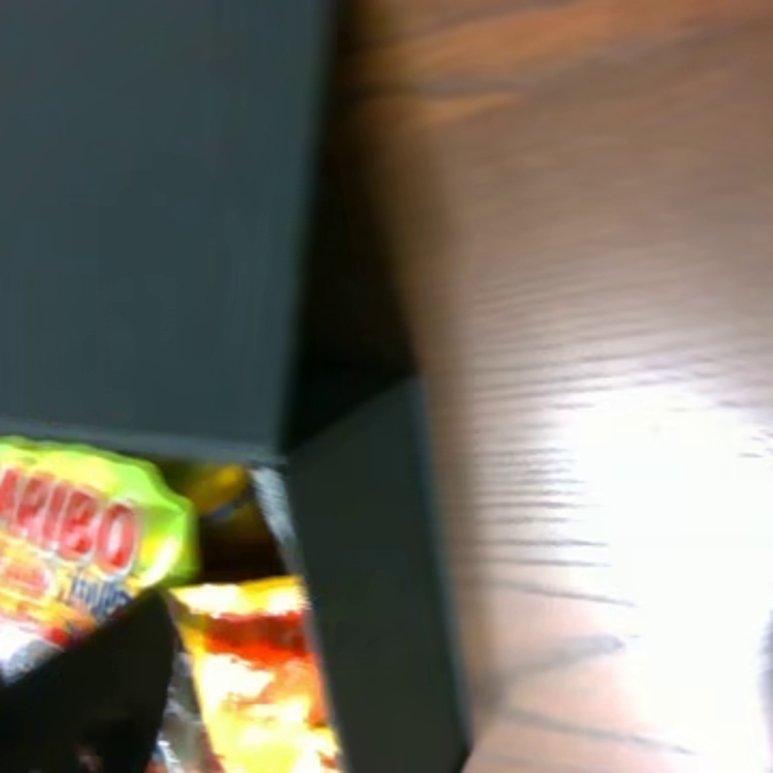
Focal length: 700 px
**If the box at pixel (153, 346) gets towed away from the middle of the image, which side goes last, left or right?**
right

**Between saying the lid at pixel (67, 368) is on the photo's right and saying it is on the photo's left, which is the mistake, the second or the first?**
the first

